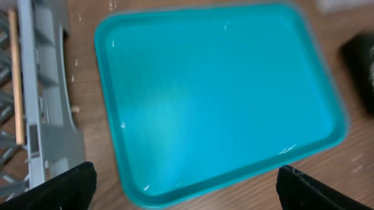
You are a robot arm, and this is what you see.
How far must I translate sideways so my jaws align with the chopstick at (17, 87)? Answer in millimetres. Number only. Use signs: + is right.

-206

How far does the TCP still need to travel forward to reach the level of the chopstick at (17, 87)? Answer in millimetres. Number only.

144

